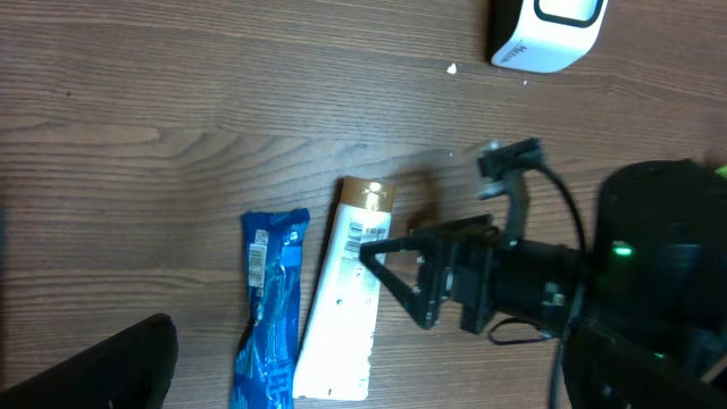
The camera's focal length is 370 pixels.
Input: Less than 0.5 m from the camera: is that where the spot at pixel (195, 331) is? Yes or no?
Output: Yes
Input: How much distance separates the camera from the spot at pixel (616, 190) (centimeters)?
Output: 18.5
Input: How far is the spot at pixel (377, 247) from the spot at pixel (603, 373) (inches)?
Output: 8.3
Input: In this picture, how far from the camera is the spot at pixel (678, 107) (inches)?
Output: 18.1
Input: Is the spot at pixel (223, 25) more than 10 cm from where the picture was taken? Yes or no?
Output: Yes
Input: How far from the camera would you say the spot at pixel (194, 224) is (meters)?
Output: 0.329
